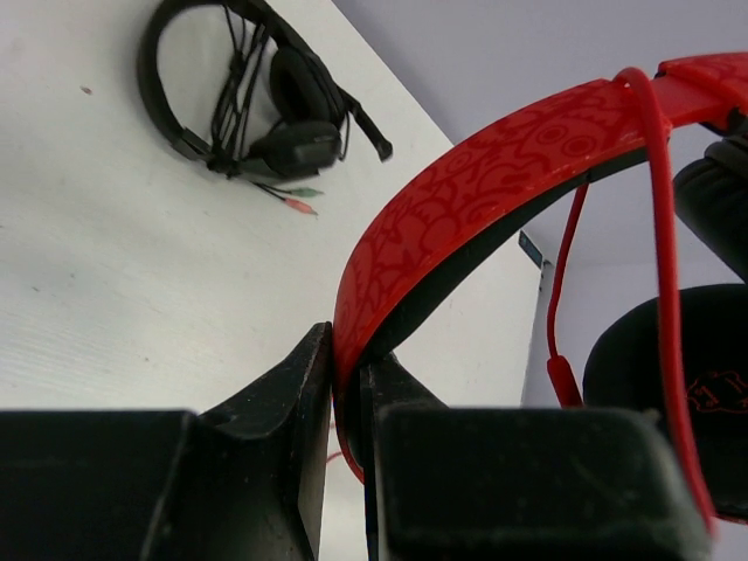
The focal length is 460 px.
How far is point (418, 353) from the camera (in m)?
0.63
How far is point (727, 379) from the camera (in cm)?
15.7
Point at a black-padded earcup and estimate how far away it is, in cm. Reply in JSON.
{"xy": [305, 94], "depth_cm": 42.8}
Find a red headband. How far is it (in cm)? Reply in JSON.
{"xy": [580, 134], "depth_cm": 9.0}
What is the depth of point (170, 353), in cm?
39.1
